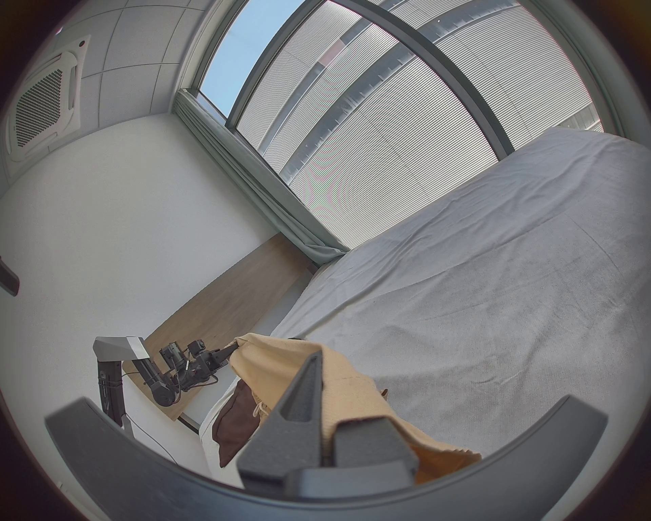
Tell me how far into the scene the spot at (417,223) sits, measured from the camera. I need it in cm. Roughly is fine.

About 82 centimetres

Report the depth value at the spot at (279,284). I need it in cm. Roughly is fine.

About 127 centimetres

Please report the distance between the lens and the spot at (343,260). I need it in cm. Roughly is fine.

About 124 centimetres

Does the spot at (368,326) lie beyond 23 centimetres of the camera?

Yes

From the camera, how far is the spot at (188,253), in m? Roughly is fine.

About 0.98 metres

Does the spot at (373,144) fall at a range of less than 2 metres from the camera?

Yes

